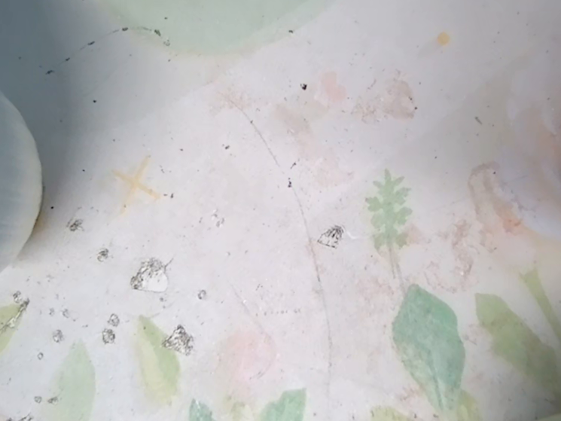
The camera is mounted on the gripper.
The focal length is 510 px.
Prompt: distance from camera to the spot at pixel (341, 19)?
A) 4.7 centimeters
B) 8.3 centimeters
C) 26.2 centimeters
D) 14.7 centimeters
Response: C)

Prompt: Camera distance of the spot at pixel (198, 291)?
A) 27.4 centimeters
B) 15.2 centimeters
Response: A)

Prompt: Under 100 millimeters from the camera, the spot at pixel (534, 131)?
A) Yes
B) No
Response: B)

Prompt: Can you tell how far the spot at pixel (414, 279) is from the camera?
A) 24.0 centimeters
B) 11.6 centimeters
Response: A)

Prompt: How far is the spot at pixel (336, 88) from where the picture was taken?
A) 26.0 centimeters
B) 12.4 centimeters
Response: A)

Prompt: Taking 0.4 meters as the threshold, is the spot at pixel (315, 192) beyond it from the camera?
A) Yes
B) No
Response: B)

